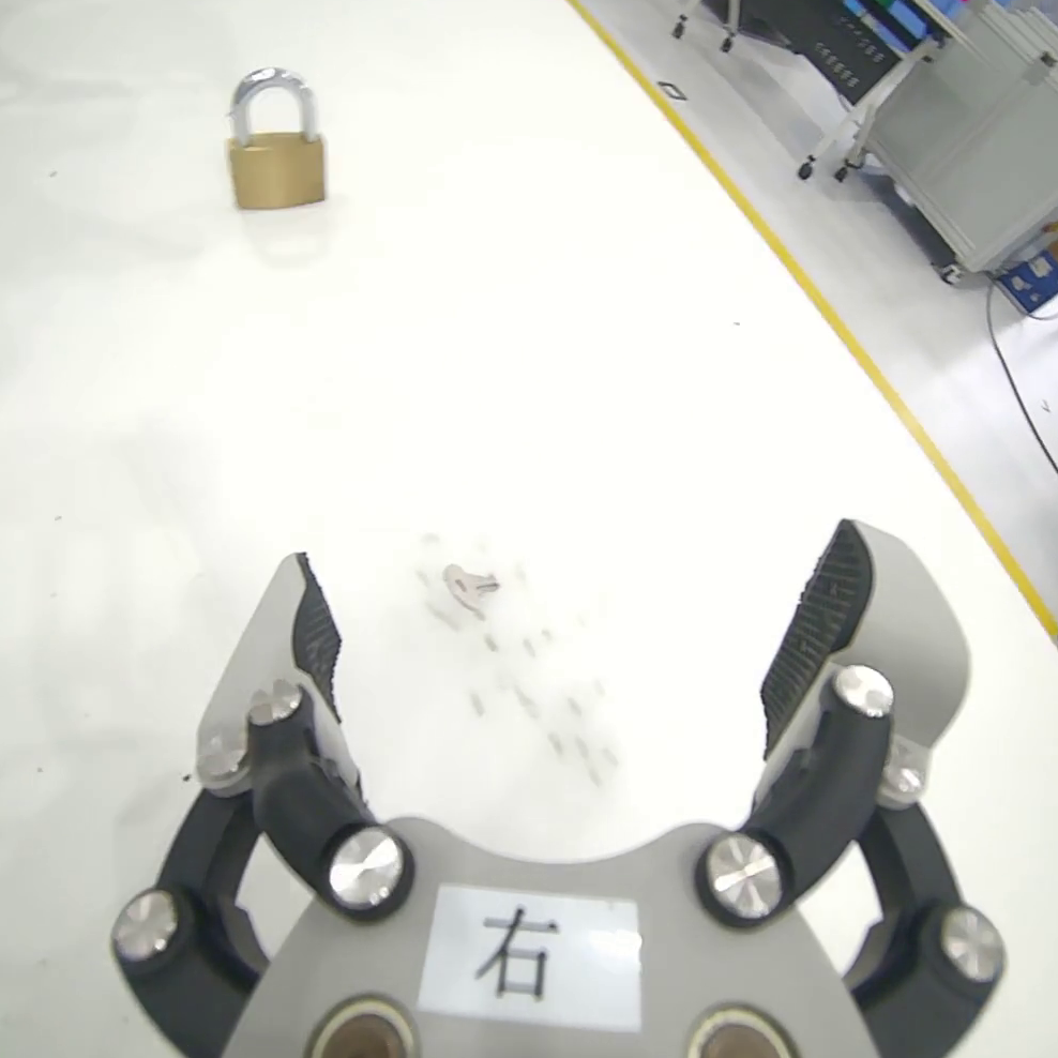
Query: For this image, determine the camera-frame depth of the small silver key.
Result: about 20.5 centimetres
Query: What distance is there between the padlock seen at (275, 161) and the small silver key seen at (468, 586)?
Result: about 22.1 centimetres
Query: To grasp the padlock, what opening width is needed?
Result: about 4.3 centimetres
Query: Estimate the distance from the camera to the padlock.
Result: about 23.2 centimetres
